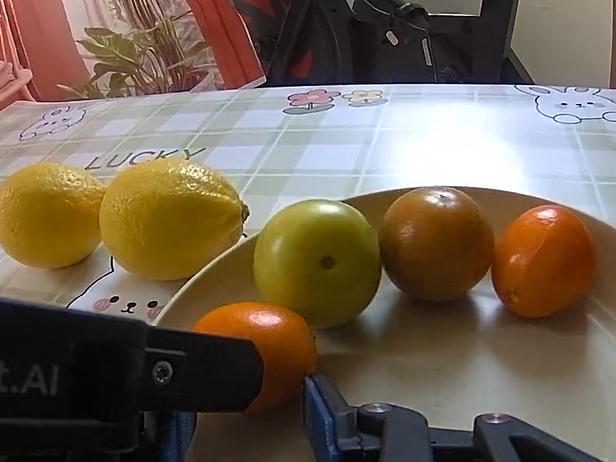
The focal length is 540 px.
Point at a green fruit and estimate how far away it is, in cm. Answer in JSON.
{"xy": [315, 260], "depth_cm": 17.0}
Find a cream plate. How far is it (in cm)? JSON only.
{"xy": [611, 390], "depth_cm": 14.0}
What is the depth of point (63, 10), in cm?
91.6
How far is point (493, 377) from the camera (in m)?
0.160
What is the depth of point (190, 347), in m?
0.088
